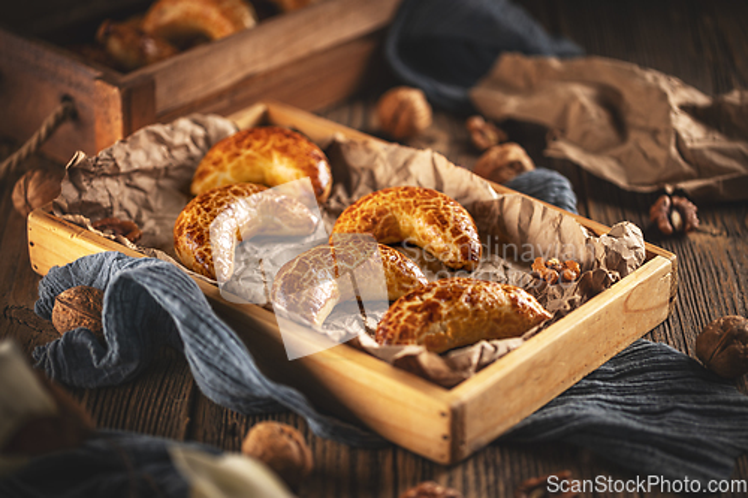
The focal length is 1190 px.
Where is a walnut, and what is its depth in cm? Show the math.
Location: (280, 450)
Endpoints: (252, 428), (308, 474)
Size in the image = √((308 − 252)² + (474 − 428)²) = 72 px
Actual size ≈ 4.1 cm
Distance = focal length × actual size / size in the image = 1190 × 4.1 / 72 = 67.8 cm
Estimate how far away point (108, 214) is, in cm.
88.3
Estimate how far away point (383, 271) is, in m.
0.775
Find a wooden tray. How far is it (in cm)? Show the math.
Location: (401, 389)
Endpoints: (33, 263), (648, 331)
Size in the image = √((648 − 33)² + (331 − 263)²) = 619 px
Actual size ≈ 36.8 cm
Distance = focal length × actual size / size in the image = 1190 × 36.8 / 619 = 70.7 cm
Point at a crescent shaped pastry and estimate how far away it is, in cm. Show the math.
Location: (460, 314)
Endpoints: (379, 323), (549, 313)
Size in the image = √((549 − 379)² + (323 − 313)²) = 170 px
Actual size ≈ 10.4 cm
Distance = focal length × actual size / size in the image = 1190 × 10.4 / 170 = 72.8 cm
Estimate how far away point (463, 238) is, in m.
0.820
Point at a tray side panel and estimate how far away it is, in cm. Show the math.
Location: (307, 374)
Endpoints: (29, 222), (451, 434)
Size in the image = √((451 − 29)² + (434 − 222)²) = 472 px
Actual size ≈ 27.8 cm
Distance = focal length × actual size / size in the image = 1190 × 27.8 / 472 = 70.1 cm
